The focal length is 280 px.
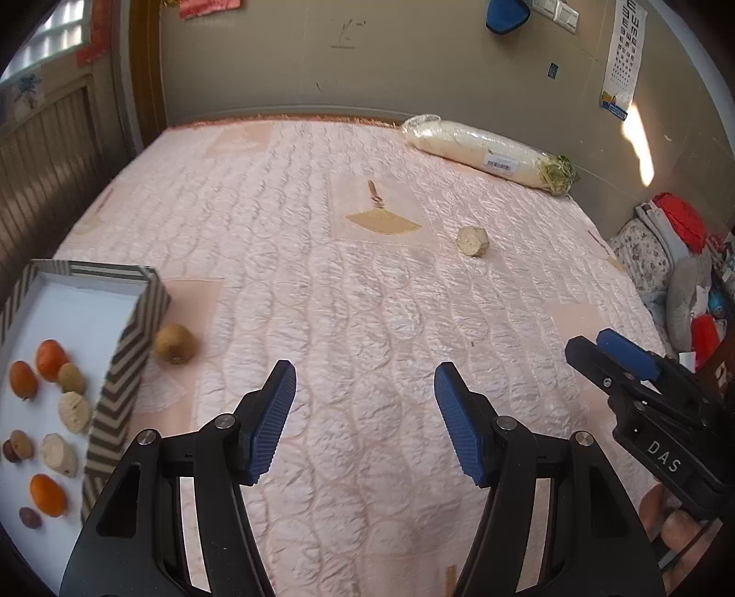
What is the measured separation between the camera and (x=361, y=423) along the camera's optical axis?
6.23 inches

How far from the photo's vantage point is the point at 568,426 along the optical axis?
0.540ft

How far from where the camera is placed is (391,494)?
5.22 inches

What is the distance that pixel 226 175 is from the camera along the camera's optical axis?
304 millimetres

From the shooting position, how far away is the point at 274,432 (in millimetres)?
84

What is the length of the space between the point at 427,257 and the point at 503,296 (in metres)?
0.080

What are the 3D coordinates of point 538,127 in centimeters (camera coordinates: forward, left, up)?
(60.3, -51.6, 51.1)

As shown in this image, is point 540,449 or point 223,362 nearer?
point 540,449

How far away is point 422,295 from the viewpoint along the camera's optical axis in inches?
8.93

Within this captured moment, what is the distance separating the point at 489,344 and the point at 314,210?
0.209 m

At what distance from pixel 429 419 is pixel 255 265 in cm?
17.6

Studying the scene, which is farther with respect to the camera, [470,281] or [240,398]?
[470,281]

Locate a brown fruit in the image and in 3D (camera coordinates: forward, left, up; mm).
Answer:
[174, 343], at (147, 118, -27)

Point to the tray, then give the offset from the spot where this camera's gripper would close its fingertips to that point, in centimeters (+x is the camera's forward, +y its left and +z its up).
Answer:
[133, 348], offset (0.7, 14.9, 0.3)

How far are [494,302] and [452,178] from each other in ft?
0.747

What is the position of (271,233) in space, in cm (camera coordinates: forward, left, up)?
(24.5, 8.5, 6.1)

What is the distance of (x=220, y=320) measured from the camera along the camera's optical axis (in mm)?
185

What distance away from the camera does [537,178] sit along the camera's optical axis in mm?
380

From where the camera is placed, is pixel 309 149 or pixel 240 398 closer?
pixel 240 398
